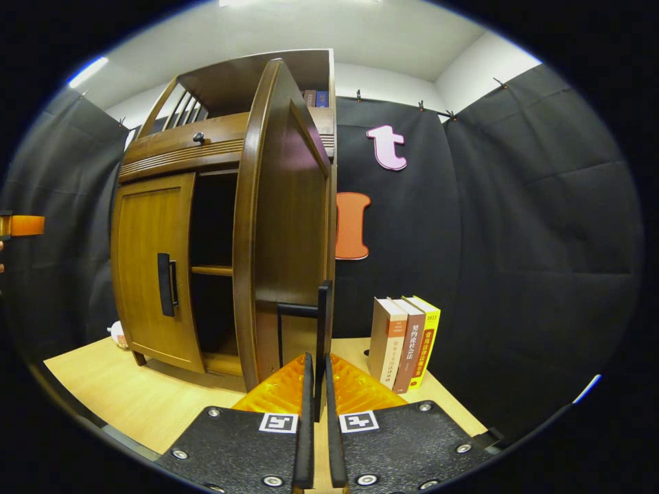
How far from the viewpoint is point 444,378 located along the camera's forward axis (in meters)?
0.870

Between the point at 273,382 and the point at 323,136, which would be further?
the point at 323,136

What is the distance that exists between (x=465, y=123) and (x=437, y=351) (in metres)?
1.468

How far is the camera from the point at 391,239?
37.71 inches

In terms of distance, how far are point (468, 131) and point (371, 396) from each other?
1386mm

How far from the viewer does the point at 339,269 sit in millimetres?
944

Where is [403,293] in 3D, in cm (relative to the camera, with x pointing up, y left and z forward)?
(-24.4, -35.2, 96.2)

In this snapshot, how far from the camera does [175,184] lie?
1.191 feet

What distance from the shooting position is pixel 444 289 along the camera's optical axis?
0.966m

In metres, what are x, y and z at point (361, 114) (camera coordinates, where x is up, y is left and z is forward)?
(0.809, -0.186, 0.971)

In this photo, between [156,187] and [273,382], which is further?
[156,187]

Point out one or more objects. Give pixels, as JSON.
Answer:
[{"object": "wooden tabletop", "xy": [148, 398]}]

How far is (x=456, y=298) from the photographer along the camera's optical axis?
969mm

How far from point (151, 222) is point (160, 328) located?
0.941ft

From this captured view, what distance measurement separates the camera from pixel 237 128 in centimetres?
36.9

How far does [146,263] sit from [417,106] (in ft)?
5.219

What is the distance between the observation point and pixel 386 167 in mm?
961

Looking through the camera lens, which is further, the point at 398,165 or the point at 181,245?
the point at 398,165
